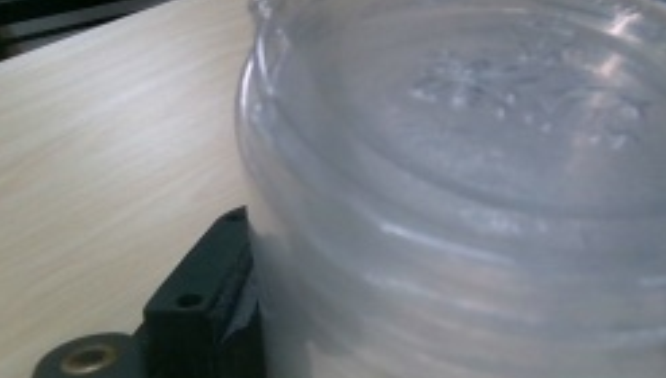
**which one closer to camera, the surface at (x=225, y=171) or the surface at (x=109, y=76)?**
surface at (x=225, y=171)

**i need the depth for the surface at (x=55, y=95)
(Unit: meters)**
0.356

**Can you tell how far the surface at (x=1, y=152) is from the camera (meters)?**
0.322

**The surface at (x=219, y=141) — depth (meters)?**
0.325

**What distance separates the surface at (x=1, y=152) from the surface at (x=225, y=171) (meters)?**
0.117

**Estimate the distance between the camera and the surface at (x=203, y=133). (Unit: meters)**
0.330

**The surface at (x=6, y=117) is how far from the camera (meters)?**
0.344

